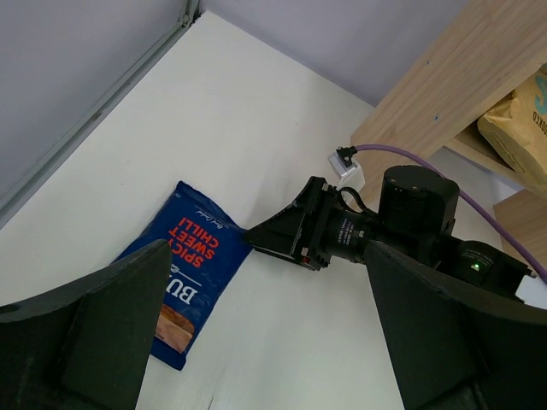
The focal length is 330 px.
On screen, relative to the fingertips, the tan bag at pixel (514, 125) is higher.
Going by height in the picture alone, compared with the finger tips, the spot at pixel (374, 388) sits lower.
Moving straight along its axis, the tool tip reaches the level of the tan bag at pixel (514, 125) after 0.216 m.
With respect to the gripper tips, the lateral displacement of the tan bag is 0.257 m to the right.
